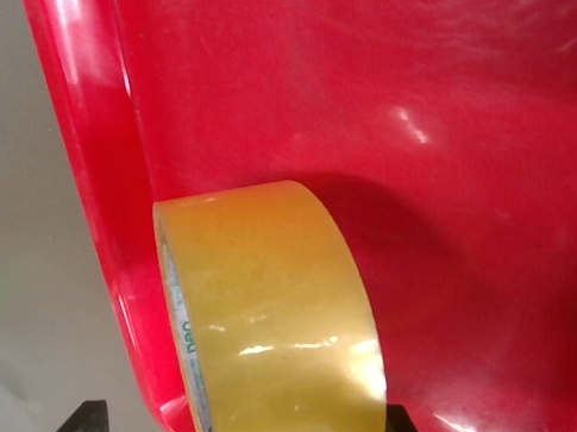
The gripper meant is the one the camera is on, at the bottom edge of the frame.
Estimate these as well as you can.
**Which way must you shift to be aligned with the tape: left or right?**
right

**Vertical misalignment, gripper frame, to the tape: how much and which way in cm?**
3.6 up

